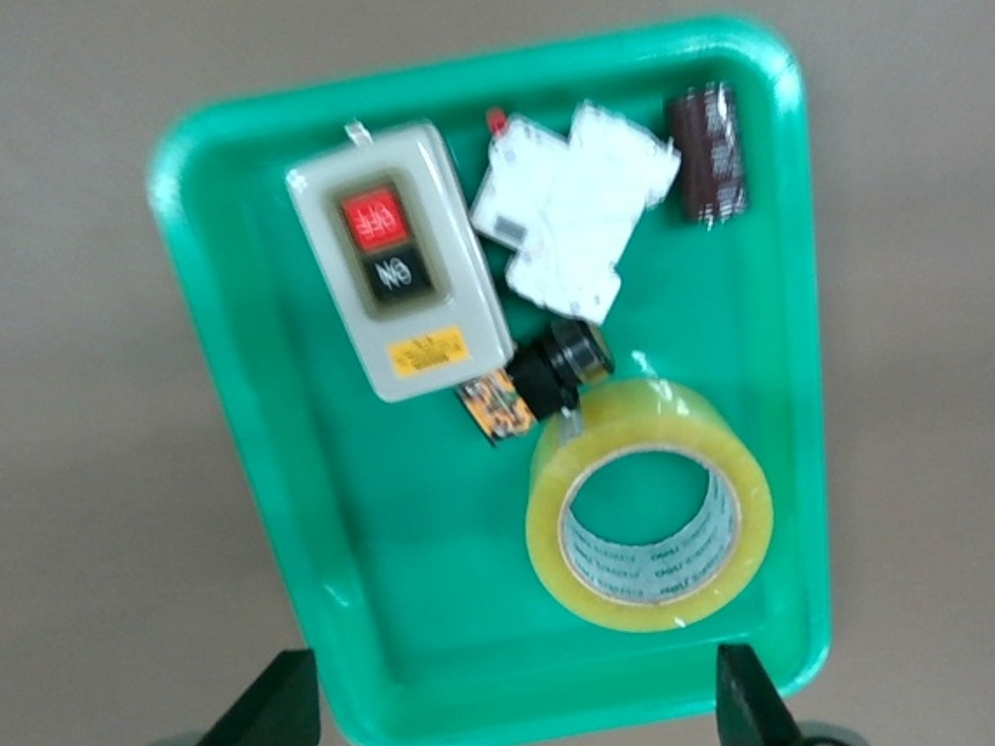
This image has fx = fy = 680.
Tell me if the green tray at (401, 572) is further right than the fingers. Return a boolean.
false
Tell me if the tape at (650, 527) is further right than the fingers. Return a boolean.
true
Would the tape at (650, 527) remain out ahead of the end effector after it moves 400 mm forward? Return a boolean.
false
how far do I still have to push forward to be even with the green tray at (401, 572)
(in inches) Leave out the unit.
8
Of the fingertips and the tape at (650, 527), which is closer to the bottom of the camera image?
the fingertips
